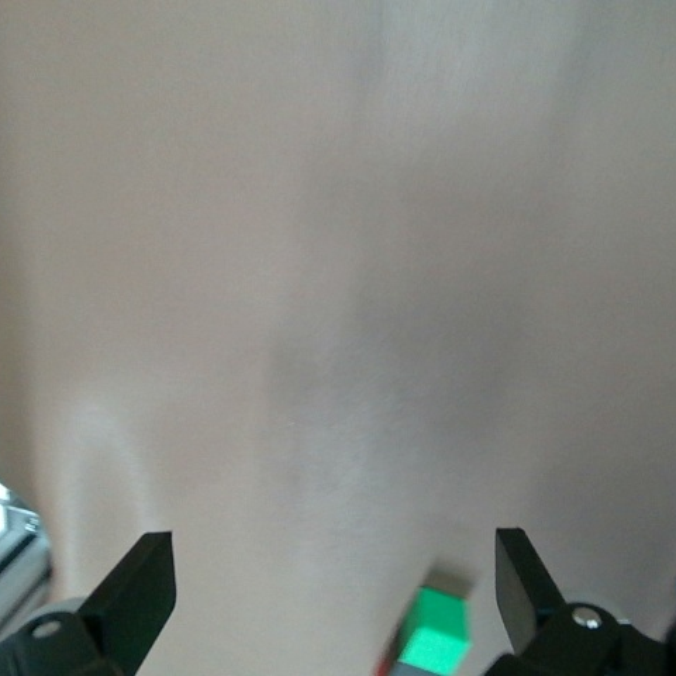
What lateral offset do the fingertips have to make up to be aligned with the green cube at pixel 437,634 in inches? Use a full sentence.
The off-center distance of the green cube at pixel 437,634 from the gripper centerline is 2.2 inches right.
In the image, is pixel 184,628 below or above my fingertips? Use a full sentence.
Pixel 184,628 appears below the fingertips in the image.
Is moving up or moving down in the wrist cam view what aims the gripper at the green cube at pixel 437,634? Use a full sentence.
Judging by the wrist camera, the tool tip reaches alignment with the green cube at pixel 437,634 by moving down.
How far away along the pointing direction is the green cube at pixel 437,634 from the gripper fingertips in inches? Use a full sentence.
Projected onto the approach axis, the distance from the fingertips to the green cube at pixel 437,634 comes to 7.1 inches.
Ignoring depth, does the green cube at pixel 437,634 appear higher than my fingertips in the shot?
No.
